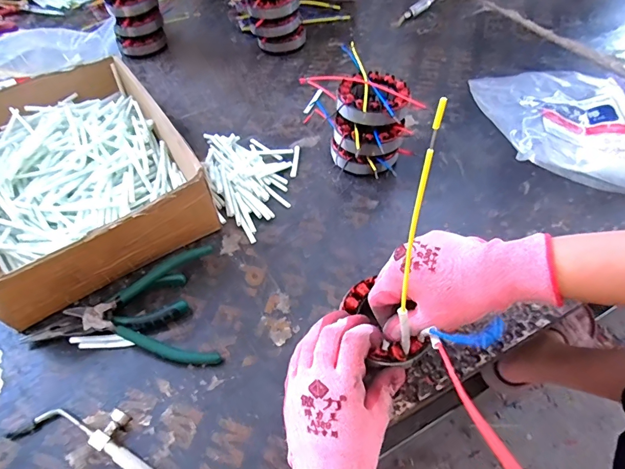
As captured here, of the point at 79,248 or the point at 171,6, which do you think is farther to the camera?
the point at 171,6

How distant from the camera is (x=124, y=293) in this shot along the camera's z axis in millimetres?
403

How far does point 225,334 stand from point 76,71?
0.450 metres

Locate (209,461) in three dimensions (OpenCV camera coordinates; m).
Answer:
(-0.084, 0.185, 0.328)

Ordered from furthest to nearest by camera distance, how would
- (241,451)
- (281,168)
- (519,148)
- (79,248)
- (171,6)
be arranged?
(171,6), (281,168), (519,148), (79,248), (241,451)

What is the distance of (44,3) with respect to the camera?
0.862m

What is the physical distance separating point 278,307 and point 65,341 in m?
0.213

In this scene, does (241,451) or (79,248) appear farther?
(79,248)

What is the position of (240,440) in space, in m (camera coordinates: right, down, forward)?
(-0.060, 0.173, 0.337)

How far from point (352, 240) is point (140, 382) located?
0.846 ft

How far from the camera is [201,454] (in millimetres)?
331

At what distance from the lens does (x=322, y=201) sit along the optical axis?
0.499 meters

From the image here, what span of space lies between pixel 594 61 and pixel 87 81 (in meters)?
0.771

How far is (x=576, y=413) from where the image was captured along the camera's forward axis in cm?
84.1

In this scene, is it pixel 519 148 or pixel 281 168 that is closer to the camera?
pixel 519 148

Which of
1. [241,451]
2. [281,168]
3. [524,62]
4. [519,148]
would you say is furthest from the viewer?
[524,62]

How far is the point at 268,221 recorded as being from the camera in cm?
48.3

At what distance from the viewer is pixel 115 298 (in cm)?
39.7

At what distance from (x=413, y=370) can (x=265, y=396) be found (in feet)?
0.444

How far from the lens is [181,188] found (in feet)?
1.313

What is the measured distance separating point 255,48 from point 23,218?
0.489 meters

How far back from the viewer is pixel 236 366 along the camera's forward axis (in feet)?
1.234

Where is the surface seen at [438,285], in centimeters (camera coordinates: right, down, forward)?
(9.1, 3.7, 29.2)
